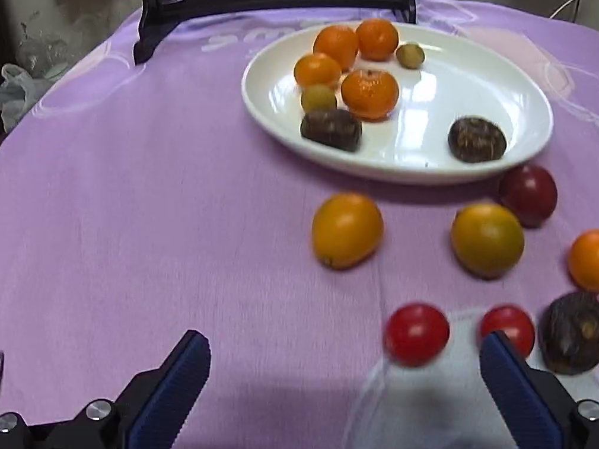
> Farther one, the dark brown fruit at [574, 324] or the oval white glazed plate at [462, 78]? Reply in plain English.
The oval white glazed plate, I'd say.
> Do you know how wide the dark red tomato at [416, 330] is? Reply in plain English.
Probably around 0.030 m.
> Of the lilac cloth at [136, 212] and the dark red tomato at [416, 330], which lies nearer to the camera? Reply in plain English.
I'd say the dark red tomato.
